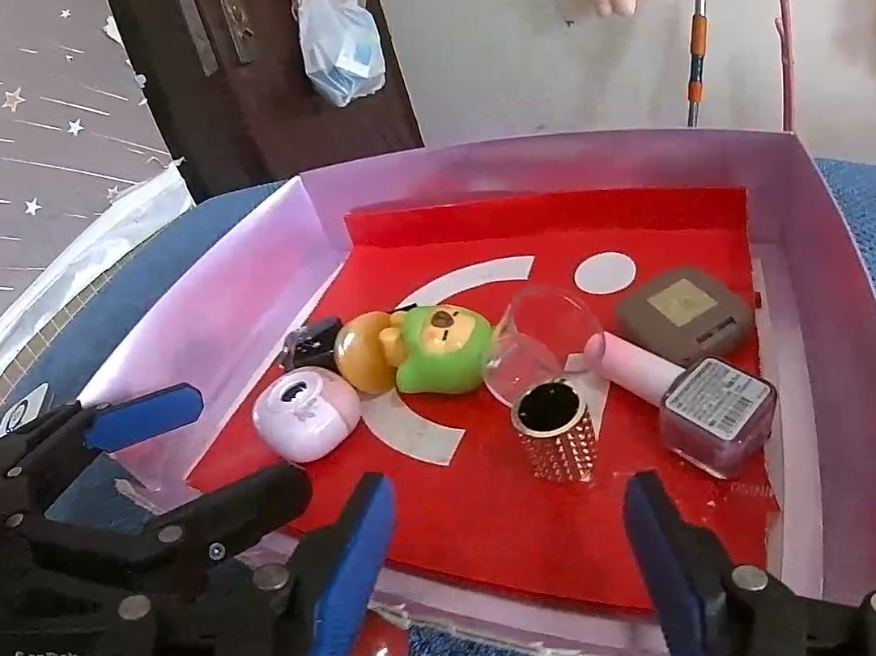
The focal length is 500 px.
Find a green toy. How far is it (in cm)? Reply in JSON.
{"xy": [440, 346], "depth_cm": 20.1}
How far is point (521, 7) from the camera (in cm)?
106.0
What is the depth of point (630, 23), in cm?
99.9
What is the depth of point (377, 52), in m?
0.828
